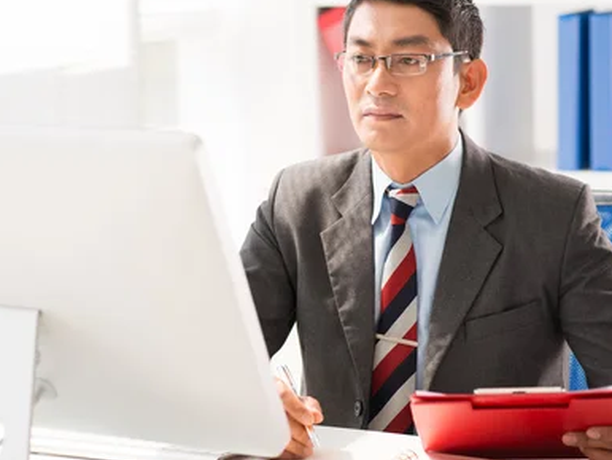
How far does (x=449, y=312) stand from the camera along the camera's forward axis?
213cm

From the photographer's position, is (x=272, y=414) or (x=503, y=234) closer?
(x=272, y=414)

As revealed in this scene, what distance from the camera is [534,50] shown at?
3.76 metres

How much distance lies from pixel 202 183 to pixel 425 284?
0.85m

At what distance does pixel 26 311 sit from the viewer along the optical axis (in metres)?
1.53

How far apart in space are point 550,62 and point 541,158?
24 cm

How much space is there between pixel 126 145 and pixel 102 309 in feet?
0.65

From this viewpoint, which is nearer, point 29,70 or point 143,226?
point 143,226

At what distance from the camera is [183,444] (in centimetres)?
160

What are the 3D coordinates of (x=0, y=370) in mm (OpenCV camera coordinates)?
(-312, 143, 1533)

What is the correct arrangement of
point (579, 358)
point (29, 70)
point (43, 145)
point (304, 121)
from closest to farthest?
point (43, 145), point (579, 358), point (29, 70), point (304, 121)

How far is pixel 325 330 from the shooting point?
87.8 inches

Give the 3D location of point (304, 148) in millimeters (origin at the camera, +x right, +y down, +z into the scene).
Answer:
(-4, -204, 3787)

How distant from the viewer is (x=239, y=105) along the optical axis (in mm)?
3934

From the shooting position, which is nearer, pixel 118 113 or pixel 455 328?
pixel 455 328

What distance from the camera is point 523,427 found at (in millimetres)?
1698

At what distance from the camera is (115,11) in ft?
11.2

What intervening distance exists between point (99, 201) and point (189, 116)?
254cm

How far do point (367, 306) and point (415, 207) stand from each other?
0.53 feet

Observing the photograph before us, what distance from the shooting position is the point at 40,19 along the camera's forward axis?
3.12 metres

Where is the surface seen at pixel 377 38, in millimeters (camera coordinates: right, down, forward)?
(104, -278, 2196)

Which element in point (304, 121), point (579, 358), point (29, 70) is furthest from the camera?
point (304, 121)

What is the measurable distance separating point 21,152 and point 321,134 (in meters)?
2.34
